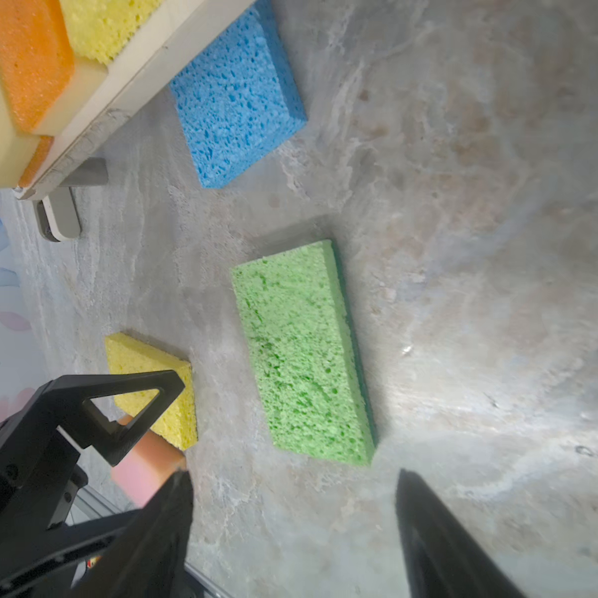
- For this photo, is the green sponge at <293, 312> or the pale yellow sponge at <104, 23> closer to the camera? Answer in a sentence.
- It looks like the pale yellow sponge is nearer.
- What is the true length of the green sponge at <293, 312>, not its size in pixels? In millimeters, please. Tell me briefly.
- Roughly 115 millimetres.
